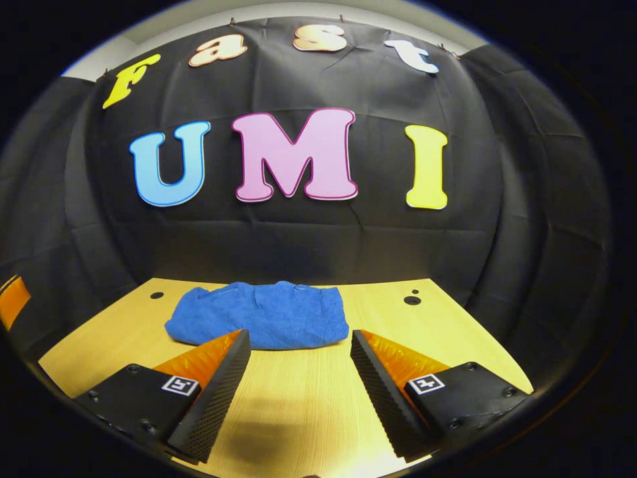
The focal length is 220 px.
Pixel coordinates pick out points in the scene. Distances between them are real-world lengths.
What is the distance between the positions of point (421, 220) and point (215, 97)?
2.644 ft

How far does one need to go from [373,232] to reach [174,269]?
0.731 m

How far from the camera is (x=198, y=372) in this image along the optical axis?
73 millimetres

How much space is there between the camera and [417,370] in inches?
3.15

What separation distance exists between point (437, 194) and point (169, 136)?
35.59 inches

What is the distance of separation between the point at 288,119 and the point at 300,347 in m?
0.663

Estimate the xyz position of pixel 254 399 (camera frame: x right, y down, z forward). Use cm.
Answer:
(-9.4, 29.7, 23.7)

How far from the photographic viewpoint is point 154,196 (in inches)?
21.23

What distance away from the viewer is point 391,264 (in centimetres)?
69.4

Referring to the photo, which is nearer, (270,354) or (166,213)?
(270,354)

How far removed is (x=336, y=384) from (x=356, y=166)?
0.599 m

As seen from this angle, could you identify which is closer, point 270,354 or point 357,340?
point 357,340

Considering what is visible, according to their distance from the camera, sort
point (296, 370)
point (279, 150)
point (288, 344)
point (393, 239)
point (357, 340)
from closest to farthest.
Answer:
point (357, 340), point (296, 370), point (288, 344), point (279, 150), point (393, 239)

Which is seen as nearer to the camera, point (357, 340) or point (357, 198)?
point (357, 340)

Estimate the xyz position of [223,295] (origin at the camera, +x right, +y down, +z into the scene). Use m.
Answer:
(-0.276, 0.187, 0.556)

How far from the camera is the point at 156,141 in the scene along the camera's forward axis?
47.4cm

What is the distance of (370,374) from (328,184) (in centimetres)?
55.9

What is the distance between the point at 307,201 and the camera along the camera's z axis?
1.995ft

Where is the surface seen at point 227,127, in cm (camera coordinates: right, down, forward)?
(-26.3, -38.5, 51.4)

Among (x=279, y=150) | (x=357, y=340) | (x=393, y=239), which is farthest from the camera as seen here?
(x=393, y=239)

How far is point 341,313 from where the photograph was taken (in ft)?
1.623

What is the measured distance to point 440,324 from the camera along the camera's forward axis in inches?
17.12

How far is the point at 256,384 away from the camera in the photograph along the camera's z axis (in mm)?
276
